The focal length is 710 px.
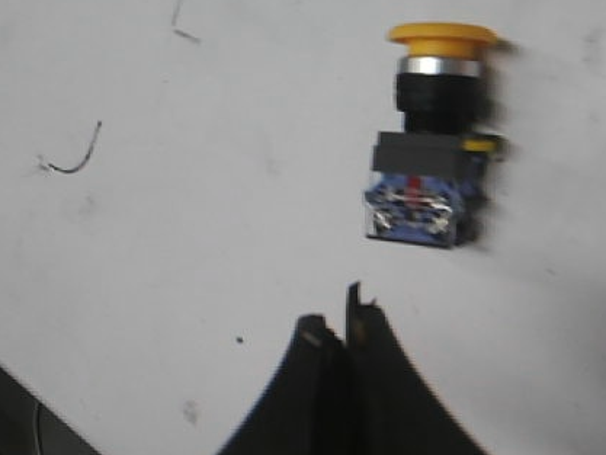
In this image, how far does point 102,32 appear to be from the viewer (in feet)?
1.161

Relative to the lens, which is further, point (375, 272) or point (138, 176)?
point (138, 176)

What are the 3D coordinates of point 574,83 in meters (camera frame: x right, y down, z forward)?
(0.093, -0.049, 0.239)

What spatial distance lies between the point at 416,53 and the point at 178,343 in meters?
0.175

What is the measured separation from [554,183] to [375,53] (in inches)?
3.39

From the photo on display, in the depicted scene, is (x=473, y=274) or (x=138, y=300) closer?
(x=473, y=274)

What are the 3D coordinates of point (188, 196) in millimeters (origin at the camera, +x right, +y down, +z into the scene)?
(-52, -14, 328)

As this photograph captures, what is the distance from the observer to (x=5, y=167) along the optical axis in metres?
0.393

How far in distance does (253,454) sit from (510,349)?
195 mm

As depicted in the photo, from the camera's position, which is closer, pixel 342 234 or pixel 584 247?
pixel 584 247

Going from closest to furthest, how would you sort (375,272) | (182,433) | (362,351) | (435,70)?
1. (362,351)
2. (435,70)
3. (375,272)
4. (182,433)

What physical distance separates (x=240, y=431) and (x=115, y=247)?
0.283 metres

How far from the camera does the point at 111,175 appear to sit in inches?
13.90

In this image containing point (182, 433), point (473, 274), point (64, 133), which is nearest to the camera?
point (473, 274)

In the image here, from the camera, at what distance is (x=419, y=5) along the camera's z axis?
268mm

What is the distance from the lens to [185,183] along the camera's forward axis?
329 millimetres

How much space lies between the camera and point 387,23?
275 mm

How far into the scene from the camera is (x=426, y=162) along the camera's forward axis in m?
0.241

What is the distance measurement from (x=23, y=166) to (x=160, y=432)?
15.7 cm

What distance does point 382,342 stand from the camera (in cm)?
10.1

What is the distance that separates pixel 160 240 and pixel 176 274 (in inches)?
0.70

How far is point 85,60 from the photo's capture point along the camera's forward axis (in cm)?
36.0

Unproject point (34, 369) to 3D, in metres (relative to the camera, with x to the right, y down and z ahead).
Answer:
(-0.138, 0.073, 0.383)
